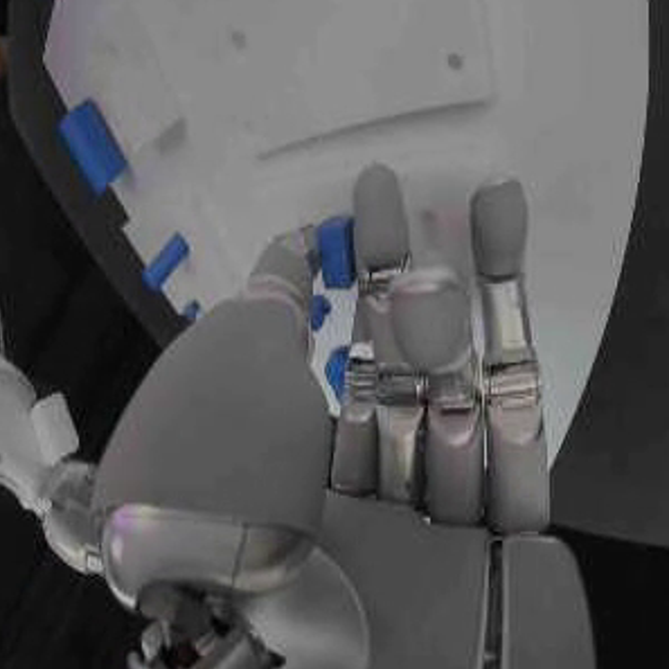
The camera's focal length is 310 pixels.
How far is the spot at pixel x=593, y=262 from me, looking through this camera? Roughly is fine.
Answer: 9 centimetres
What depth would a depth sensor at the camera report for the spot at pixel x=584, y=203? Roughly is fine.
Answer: 8 centimetres
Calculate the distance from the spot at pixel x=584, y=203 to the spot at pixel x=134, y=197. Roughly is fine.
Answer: 31 centimetres
